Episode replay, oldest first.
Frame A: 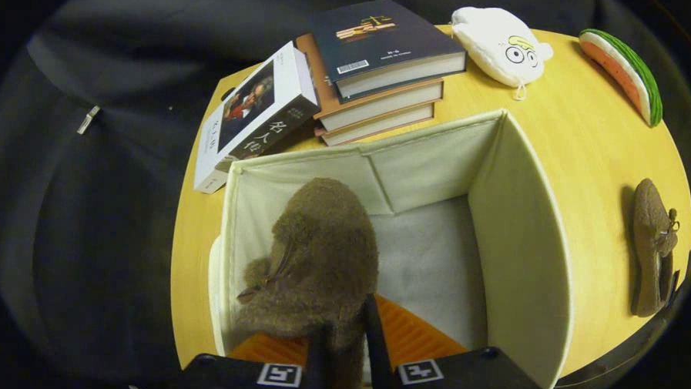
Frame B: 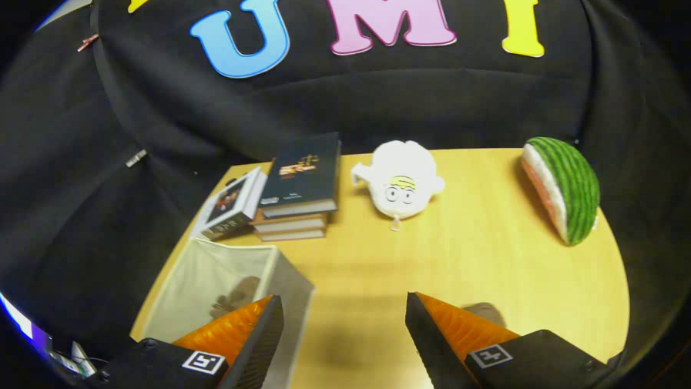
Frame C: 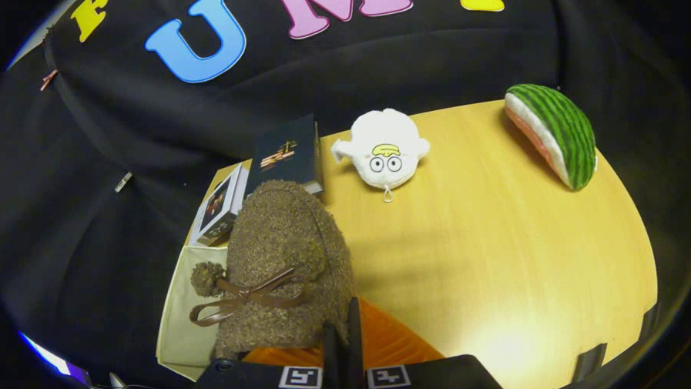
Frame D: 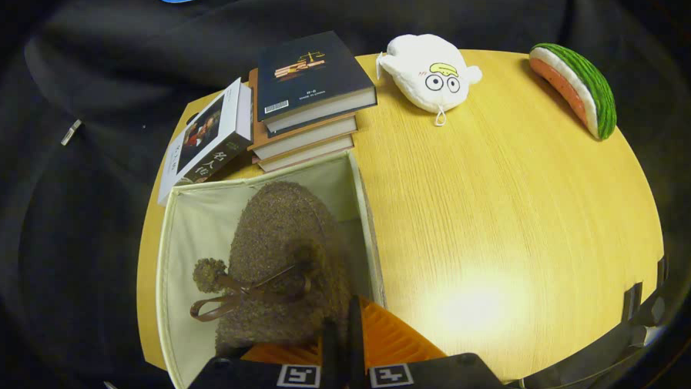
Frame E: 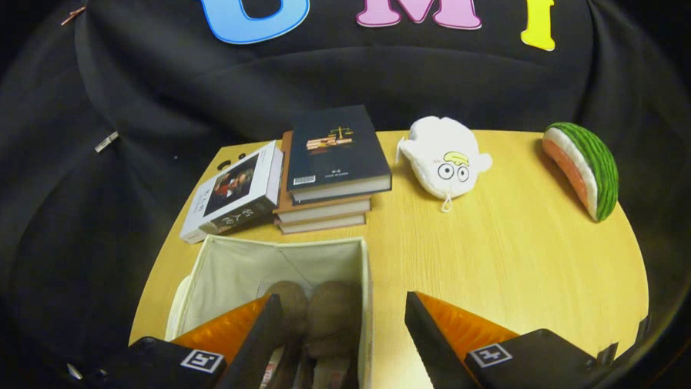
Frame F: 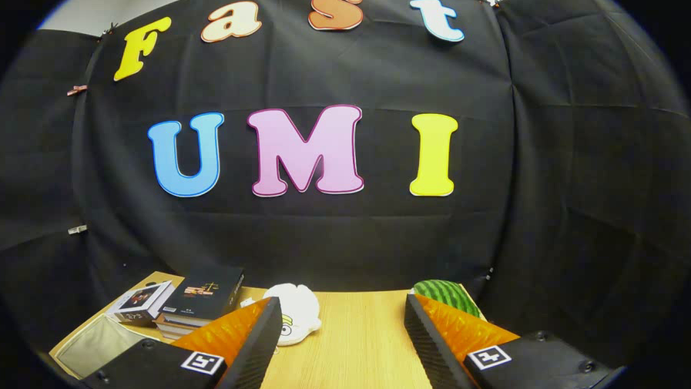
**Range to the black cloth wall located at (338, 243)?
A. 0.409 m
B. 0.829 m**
B

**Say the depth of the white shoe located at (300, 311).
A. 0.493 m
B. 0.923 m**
A

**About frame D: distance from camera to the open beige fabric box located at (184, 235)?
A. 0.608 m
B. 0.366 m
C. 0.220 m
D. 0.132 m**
C

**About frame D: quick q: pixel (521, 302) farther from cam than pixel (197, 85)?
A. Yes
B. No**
B

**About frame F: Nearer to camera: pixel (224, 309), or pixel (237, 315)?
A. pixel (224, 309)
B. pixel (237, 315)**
B

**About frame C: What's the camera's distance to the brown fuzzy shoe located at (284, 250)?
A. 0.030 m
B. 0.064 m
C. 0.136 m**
C

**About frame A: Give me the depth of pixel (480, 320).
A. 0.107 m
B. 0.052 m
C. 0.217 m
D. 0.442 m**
C

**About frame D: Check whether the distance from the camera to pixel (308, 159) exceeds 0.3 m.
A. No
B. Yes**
B

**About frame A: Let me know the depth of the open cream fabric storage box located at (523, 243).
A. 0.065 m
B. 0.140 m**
B

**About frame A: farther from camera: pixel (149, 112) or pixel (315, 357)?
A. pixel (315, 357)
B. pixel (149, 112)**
B

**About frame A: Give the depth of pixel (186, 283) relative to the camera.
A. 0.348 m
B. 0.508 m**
A

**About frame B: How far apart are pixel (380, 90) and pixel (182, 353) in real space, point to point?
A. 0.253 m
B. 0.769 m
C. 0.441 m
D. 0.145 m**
B

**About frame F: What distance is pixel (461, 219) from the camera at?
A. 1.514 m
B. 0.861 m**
B

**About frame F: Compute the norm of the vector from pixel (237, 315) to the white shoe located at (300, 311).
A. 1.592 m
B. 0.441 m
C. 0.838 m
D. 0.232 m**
B

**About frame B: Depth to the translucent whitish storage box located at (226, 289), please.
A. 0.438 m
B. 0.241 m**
A

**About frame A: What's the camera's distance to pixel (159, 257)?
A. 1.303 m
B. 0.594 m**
B

